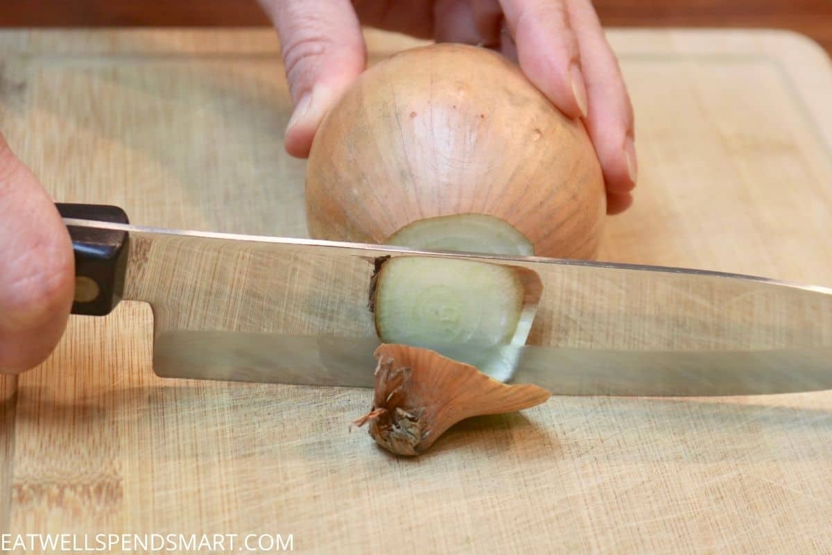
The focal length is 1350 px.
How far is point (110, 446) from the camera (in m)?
0.370
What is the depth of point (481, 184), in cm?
36.3
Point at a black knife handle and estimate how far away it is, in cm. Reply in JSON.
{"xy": [97, 258], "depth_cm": 34.8}
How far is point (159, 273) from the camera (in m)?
0.370
